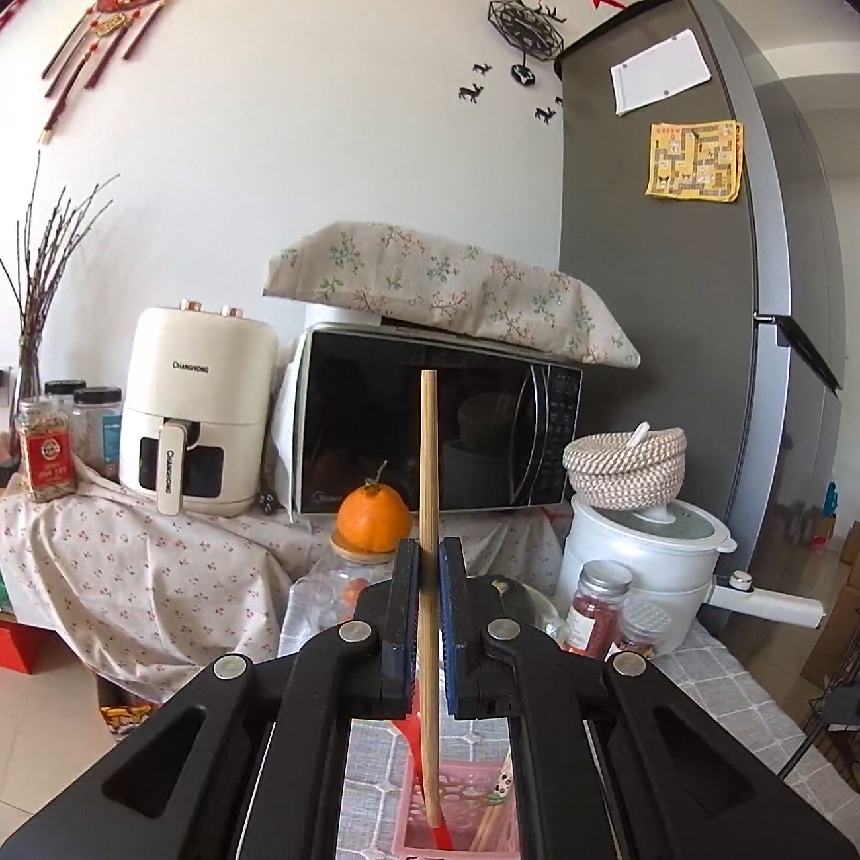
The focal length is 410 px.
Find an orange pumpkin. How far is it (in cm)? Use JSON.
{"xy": [374, 518], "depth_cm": 40.5}
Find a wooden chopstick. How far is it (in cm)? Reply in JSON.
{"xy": [432, 673], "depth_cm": 11.2}
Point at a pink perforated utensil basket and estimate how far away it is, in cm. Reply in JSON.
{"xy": [466, 780], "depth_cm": 19.5}
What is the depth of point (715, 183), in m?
0.49
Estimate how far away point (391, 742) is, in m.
0.30
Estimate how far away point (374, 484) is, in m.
0.42
